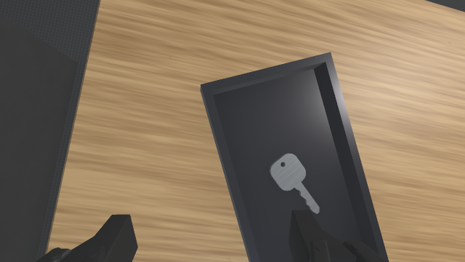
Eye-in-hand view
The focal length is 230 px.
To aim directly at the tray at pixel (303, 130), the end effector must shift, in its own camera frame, up.
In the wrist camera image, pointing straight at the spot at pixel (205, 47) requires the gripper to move up.
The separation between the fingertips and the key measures 9cm.
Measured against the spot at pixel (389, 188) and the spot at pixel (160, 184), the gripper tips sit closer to the spot at pixel (160, 184).
